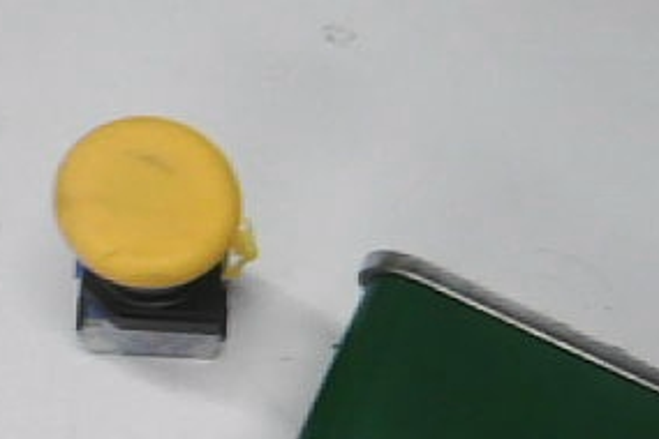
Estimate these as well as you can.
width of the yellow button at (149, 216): 3.7 centimetres
